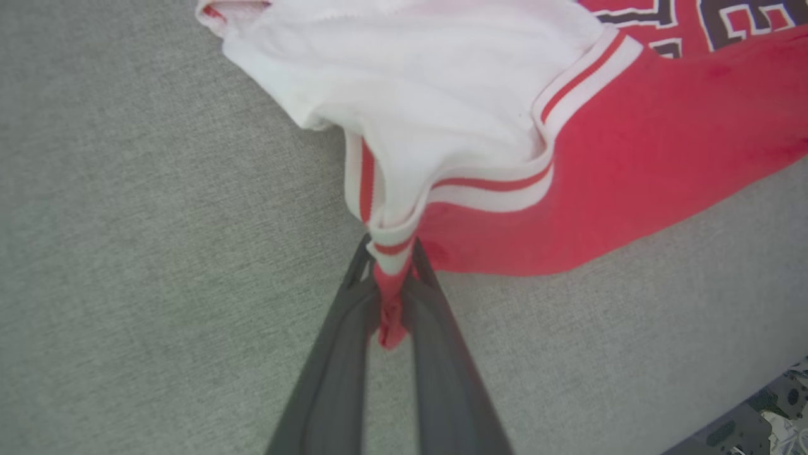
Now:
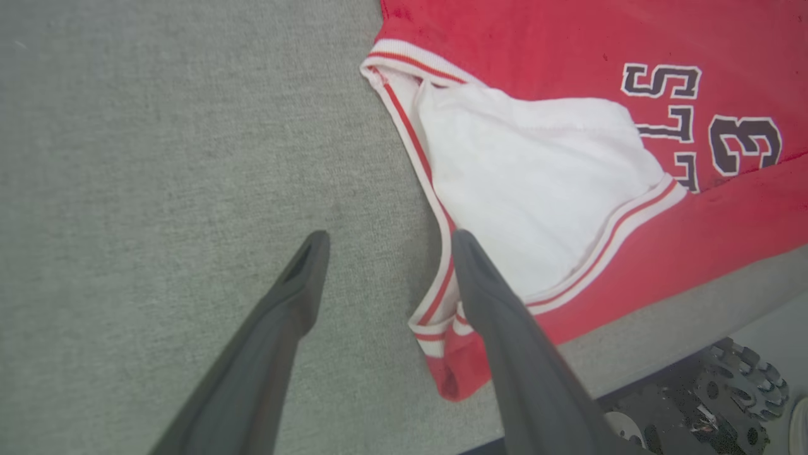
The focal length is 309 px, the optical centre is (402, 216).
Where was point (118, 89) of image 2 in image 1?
[95, 323]
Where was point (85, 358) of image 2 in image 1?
out of view
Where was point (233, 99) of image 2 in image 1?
[222, 310]
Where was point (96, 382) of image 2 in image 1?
out of view
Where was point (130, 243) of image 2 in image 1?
out of view
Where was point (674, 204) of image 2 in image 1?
moved
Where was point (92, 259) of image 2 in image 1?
out of view
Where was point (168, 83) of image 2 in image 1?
[145, 305]
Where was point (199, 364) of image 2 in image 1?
out of view
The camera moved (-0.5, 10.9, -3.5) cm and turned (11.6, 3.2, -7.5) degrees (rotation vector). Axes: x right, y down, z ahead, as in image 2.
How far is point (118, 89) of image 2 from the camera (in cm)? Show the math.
Same point in image 1: (95, 323)
Lens distortion: too large to triangulate
Estimated depth ≈ 13.8 cm
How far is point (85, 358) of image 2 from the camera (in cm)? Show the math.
Same point in image 1: out of view, so can't triangulate
Estimated depth ≈ 12.4 cm
